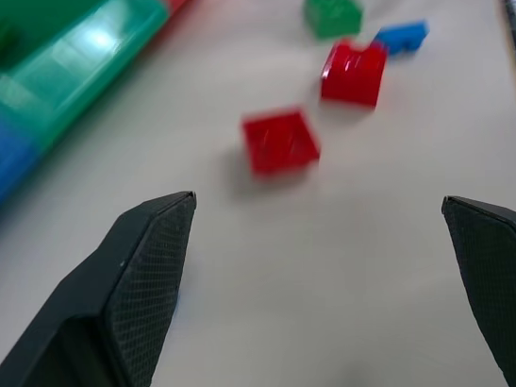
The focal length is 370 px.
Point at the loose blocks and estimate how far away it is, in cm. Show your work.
Location: (280, 142)
Opposite edges: (245, 150), (314, 136)
Size in pixels = sqrt((314 - 245)^2 + (150 - 136)^2) = 70 px
Actual size: about 3.3 cm
Depth = focal length * actual size / size in pixels = 370 * 3.3 / 70 = 17.4 cm
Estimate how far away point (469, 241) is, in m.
0.088
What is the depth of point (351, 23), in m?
0.258
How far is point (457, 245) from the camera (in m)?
0.094
